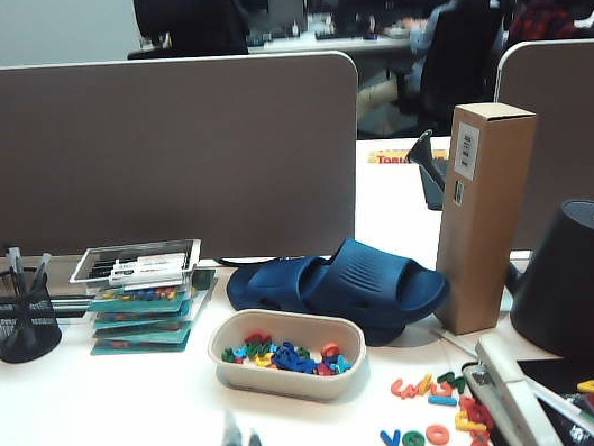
depth of the mask box near column 492, row 134
Reply in plain English. -> In camera coordinates, the mask box near column 492, row 134 has a depth of 558 mm.
Determine the length of the mask box near column 492, row 134. Reply in plain English. -> The estimated length of the mask box near column 492, row 134 is 298 mm.
Taking depth into account, what's the distance between the mask box near column 492, row 134 and the grey stapler near column 497, row 381? Reply in plain English. -> As the crow flies, the mask box near column 492, row 134 to the grey stapler near column 497, row 381 is 267 mm.
What's the depth of the grey stapler near column 497, row 381 in this frame? Reply in plain English. -> In camera coordinates, the grey stapler near column 497, row 381 has a depth of 552 mm.
